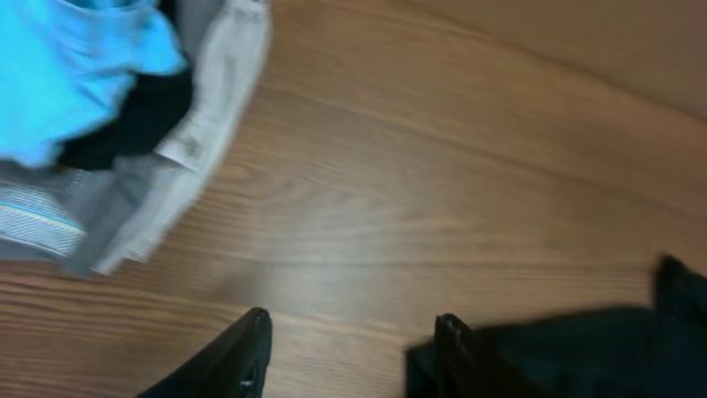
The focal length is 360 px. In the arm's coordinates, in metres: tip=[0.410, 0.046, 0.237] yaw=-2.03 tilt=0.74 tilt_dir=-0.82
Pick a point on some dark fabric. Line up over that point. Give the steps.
Dark fabric: pixel (158, 101)
Spot straight below the gripper: (267, 294)
Error right in the picture ≈ -0.087 m
Error up in the picture ≈ 0.126 m
Picture right, in the arm's axes = (cos(yaw), sin(yaw)) = (cos(-2.03), sin(-2.03)) = (-0.443, -0.896)
Picture up, in the arm's axes = (-sin(yaw), cos(yaw)) = (0.896, -0.443)
Move = error right × picture right + error up × picture up = -0.087 × (-0.443, -0.896) + 0.126 × (0.896, -0.443) = (0.151, 0.022) m
Goal = tip + move = (0.410, 0.046) + (0.151, 0.022) = (0.561, 0.068) m
Distance to move = √(0.151² + 0.022²) = 0.153 m
Lined up before moving (within 0.02 m)? 0.153 ≥ 0.02, so no
